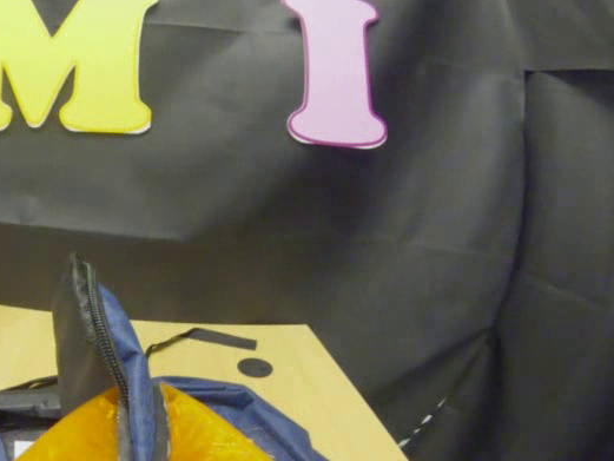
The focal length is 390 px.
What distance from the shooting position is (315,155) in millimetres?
599

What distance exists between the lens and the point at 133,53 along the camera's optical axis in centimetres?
50.5

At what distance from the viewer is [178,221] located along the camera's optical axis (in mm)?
576

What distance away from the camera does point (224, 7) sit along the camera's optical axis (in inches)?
20.92

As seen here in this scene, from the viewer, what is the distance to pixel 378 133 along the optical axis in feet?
1.939

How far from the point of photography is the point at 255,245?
24.84 inches

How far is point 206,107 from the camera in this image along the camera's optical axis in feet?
1.805

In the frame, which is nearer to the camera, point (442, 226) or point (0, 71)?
point (0, 71)

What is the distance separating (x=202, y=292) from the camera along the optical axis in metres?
0.640

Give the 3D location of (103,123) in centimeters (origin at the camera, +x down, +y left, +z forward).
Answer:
(-19.5, 29.5, 51.2)

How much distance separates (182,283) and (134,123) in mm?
308

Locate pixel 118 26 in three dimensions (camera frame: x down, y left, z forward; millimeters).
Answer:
(-379, 256, 489)

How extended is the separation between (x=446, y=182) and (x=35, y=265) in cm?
73.7

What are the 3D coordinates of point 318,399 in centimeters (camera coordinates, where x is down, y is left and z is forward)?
(26.8, -3.8, 52.0)

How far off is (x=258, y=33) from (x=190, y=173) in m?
0.284

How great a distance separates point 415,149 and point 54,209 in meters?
0.613

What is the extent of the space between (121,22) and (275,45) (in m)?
0.246

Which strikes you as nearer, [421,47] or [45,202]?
[45,202]

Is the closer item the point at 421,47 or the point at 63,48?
the point at 63,48

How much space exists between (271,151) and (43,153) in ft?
1.185

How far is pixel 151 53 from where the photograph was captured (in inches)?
20.19
